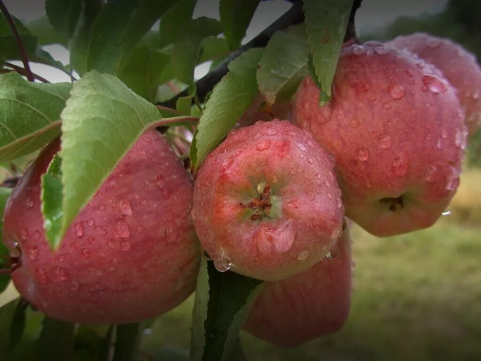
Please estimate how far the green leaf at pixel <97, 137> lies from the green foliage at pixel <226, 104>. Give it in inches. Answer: about 2.8 inches
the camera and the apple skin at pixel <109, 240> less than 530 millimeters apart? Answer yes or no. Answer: yes
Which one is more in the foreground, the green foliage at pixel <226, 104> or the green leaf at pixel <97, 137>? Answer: the green leaf
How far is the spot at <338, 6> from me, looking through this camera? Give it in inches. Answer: about 10.8 inches
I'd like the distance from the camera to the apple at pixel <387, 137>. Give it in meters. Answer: about 0.269 meters
